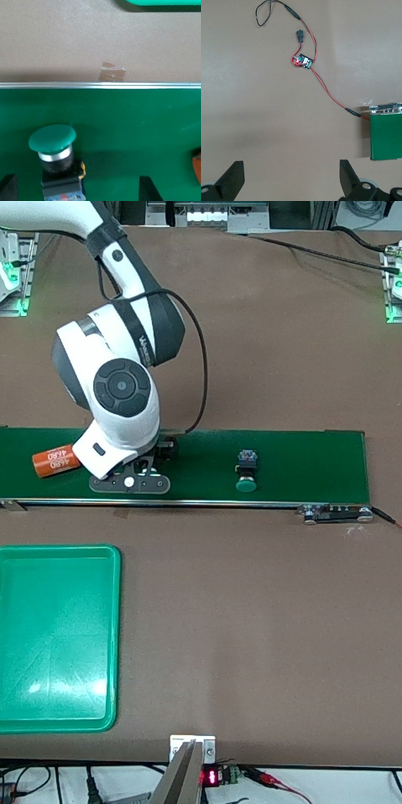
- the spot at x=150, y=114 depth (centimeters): 19.3
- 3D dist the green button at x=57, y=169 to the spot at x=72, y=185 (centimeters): 1.8
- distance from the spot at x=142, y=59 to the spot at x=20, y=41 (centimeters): 14.1
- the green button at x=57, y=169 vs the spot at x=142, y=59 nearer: green button at x=57, y=169
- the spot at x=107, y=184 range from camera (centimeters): 20.6
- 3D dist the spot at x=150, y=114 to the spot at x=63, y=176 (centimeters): 9.5
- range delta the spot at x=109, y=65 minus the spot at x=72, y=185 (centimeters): 8.2
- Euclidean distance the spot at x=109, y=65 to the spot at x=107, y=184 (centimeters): 13.1
